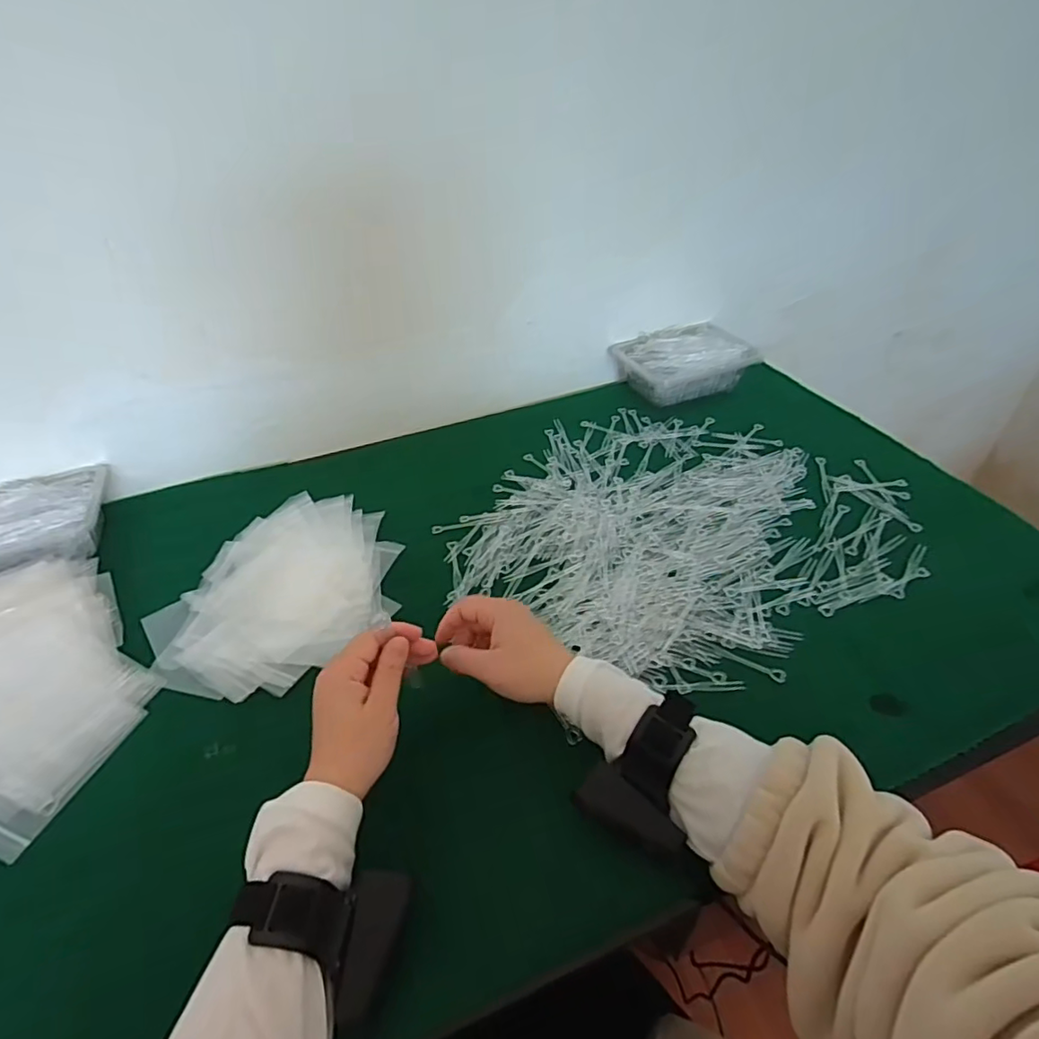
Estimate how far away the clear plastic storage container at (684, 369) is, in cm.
83.6
